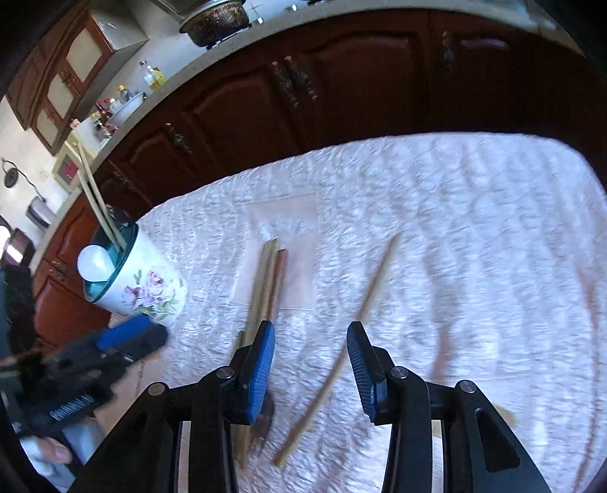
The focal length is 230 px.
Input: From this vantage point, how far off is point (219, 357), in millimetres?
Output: Around 222 mm.
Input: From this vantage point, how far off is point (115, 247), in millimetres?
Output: Around 252 mm.
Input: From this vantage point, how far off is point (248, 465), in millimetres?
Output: Around 150 mm.
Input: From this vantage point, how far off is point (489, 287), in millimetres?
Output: Around 157 mm.
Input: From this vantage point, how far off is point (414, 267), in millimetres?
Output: Around 196 mm.
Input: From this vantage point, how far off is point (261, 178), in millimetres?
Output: Around 279 mm.
